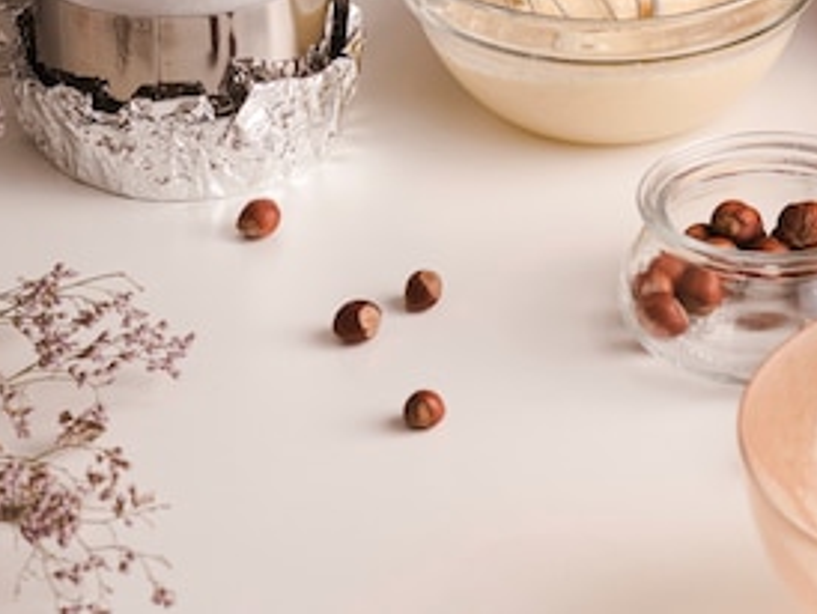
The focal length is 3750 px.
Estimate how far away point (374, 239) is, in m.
1.414
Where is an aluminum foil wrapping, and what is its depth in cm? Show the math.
Location: (195, 126)
Opposite edges: (34, 141), (341, 111)
Apparent span = √((341 - 34)² + (141 - 111)²) = 308 px
Real span ≈ 11.7 cm
Distance = focal length × real span / apparent span = 3750 × 11.7 / 308 = 142.5 cm
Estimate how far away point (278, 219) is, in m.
1.420
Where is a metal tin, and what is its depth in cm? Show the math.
Location: (183, 43)
Opposite edges: (37, 55), (329, 31)
Apparent span = √((329 - 37)² + (55 - 31)²) = 293 px
Real span ≈ 11.1 cm
Distance = focal length × real span / apparent span = 3750 × 11.1 / 293 = 142.1 cm
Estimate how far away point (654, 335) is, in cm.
133.3
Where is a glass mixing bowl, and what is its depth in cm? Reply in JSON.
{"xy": [600, 46], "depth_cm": 143.0}
